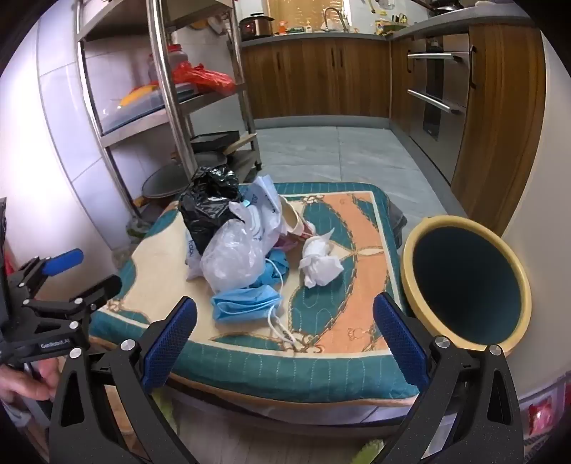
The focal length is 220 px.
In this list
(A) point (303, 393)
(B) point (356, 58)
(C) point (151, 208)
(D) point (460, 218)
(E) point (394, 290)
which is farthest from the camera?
(B) point (356, 58)

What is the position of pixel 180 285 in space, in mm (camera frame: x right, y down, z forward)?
(-170, 80, 321)

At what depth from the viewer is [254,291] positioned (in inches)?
10.19

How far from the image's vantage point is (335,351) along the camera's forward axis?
223 mm

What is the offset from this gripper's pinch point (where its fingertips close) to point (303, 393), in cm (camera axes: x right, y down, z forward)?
(1.8, 13.5, 6.5)

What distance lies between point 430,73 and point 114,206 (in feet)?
4.655

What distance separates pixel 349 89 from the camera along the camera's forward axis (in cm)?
133.5

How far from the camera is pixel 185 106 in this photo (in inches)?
17.62

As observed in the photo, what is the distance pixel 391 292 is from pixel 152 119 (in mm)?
627

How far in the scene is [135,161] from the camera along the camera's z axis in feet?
2.285

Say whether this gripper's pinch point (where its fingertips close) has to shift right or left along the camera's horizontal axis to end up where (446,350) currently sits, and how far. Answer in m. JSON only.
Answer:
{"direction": "right", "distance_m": 0.056}

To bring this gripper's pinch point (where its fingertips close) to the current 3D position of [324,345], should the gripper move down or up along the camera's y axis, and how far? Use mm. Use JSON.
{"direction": "down", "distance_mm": 91}

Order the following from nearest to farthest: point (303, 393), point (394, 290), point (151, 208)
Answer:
point (303, 393)
point (394, 290)
point (151, 208)

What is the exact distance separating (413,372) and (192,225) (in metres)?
0.284

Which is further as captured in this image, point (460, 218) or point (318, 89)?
point (318, 89)

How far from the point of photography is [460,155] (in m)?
0.554

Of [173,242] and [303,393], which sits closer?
[303,393]

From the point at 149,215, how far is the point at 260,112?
1.327m

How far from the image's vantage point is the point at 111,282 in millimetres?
136

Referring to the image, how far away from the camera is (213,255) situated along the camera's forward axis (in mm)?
237

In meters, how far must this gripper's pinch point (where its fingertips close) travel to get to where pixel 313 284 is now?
0.160

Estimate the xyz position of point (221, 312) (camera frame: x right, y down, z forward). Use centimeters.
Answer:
(-7.8, 9.2, 24.7)

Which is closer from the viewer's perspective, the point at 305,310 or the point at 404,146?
the point at 305,310

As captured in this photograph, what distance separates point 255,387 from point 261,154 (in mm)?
1264

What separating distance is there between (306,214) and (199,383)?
1.112 feet

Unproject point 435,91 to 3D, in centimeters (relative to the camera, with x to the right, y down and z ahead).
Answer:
(64.3, -62.3, 62.1)

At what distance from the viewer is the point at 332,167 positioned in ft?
3.443
